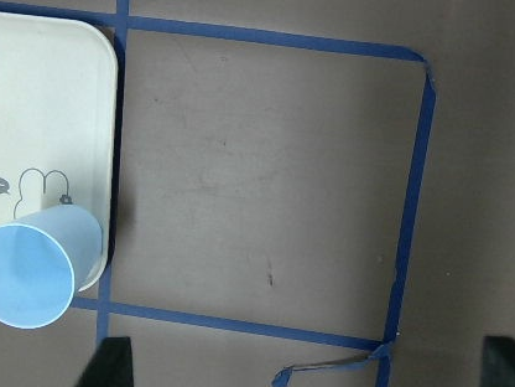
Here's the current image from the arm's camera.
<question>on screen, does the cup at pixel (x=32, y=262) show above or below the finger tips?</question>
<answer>Above.</answer>
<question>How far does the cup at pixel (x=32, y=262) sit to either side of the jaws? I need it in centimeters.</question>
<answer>Left 20cm.</answer>
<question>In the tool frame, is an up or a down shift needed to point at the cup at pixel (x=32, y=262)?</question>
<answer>Down.</answer>
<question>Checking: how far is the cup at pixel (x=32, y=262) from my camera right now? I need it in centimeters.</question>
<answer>46cm.</answer>
